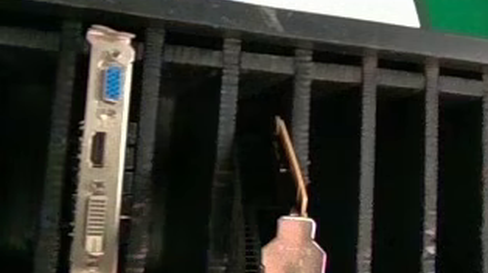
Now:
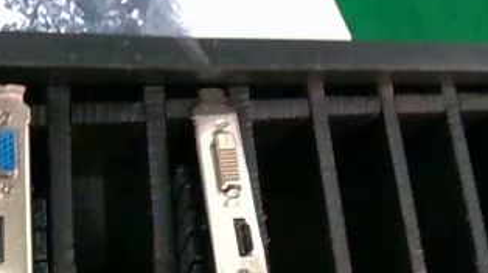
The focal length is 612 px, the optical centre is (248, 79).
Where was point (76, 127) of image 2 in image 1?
[165, 64]
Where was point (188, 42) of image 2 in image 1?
[267, 11]
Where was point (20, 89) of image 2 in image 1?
[130, 35]
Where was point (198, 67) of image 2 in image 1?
[272, 33]
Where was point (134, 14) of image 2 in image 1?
out of view
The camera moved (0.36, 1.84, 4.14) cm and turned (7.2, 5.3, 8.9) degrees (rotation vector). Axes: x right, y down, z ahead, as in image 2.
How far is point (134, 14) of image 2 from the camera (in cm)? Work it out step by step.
In image 1: out of view, so can't triangulate
Depth ~ 35.9 cm
